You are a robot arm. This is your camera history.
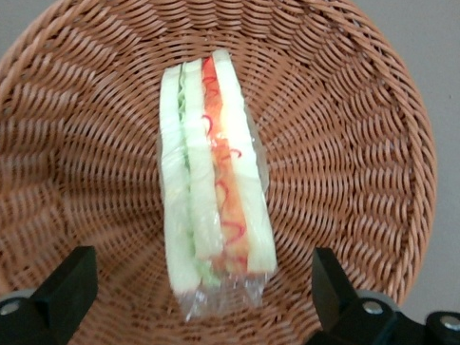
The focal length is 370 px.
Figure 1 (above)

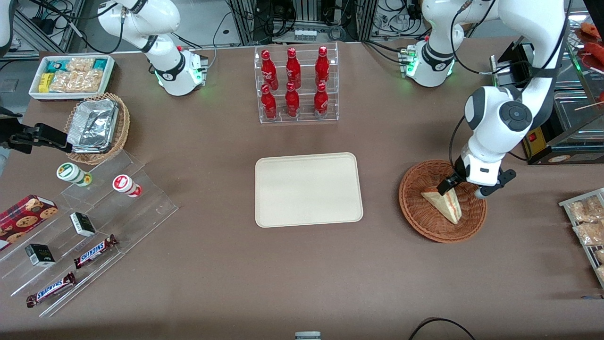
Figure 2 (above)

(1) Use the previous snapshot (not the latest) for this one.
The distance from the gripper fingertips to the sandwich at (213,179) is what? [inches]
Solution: Roughly 1.4 inches
